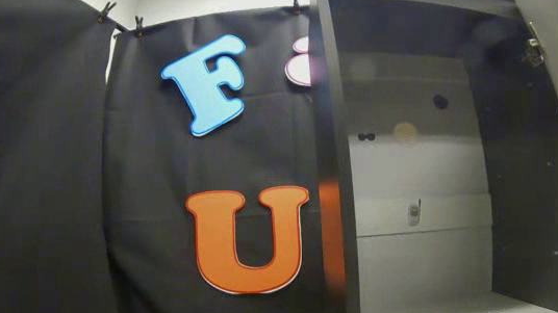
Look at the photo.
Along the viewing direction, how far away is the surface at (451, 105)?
approximately 0.605 m
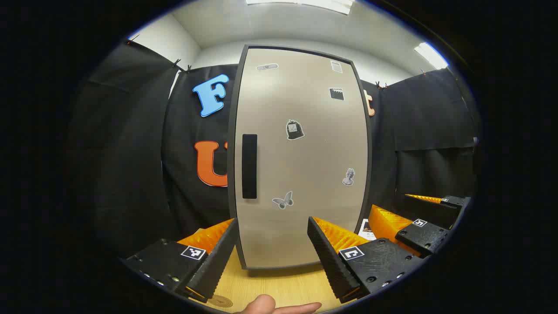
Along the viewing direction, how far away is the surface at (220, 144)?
approximately 0.893 m
